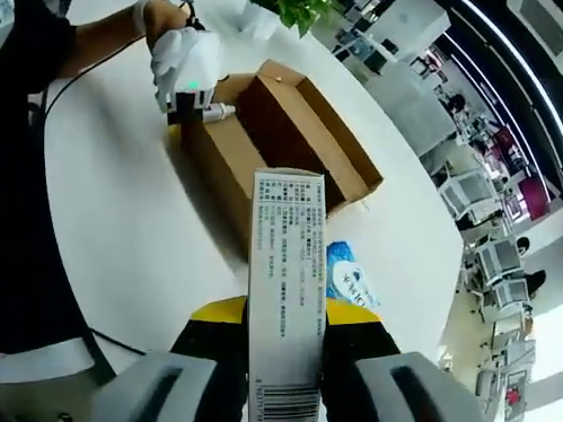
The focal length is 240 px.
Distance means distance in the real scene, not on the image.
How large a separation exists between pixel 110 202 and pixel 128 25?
255 mm

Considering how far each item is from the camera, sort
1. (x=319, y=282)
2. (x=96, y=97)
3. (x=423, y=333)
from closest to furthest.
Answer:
(x=319, y=282) → (x=96, y=97) → (x=423, y=333)

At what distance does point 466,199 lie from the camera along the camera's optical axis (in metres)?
1.877

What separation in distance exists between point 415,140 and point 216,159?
1.014m

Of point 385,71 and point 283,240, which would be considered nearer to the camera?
point 283,240

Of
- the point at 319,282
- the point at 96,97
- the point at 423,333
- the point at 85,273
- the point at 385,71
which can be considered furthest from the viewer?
the point at 385,71

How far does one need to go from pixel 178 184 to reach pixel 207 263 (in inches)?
4.86

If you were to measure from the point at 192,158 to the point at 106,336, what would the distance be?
0.284m

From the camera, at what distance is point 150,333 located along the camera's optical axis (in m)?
0.225

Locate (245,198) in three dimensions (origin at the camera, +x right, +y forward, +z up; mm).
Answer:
(-42, 279, 15)

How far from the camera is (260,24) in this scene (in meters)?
0.612

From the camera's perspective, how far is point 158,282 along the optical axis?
25.7 cm

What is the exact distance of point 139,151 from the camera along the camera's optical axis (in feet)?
1.017

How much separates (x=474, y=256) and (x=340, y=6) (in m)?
5.877

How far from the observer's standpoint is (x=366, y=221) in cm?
51.5

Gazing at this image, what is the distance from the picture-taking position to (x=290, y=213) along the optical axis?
92 mm

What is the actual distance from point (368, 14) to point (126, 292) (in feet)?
20.347

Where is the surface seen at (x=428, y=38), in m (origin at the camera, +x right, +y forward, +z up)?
(3.223, 3.358, 3.588)

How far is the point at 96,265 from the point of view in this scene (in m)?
0.220

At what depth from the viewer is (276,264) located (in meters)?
0.087

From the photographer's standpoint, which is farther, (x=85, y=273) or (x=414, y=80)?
(x=414, y=80)

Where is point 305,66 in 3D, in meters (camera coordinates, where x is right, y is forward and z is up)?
(0.090, 0.740, 0.519)

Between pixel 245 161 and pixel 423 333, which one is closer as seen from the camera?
pixel 245 161
